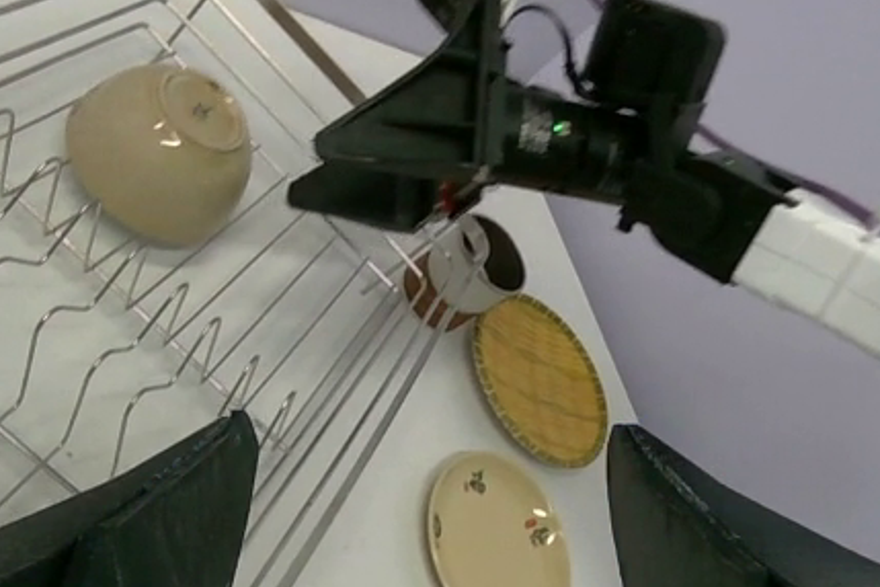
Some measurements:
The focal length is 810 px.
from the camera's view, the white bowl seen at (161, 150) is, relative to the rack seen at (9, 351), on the right.
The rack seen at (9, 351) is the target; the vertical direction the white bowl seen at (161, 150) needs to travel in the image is down.
